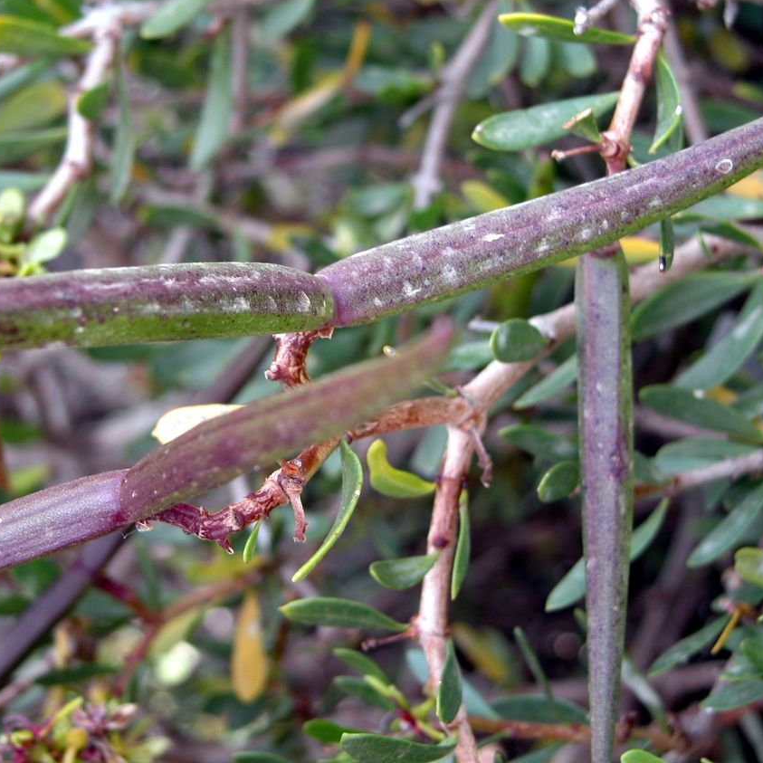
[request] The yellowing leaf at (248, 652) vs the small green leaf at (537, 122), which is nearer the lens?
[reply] small green leaf
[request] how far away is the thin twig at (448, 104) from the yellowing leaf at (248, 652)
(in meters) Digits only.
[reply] 0.107
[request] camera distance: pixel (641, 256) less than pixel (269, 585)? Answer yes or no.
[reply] yes
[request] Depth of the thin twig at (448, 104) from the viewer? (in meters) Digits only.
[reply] 0.276
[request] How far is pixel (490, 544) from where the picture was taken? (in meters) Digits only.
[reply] 0.334
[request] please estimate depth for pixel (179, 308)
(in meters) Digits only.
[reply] 0.157
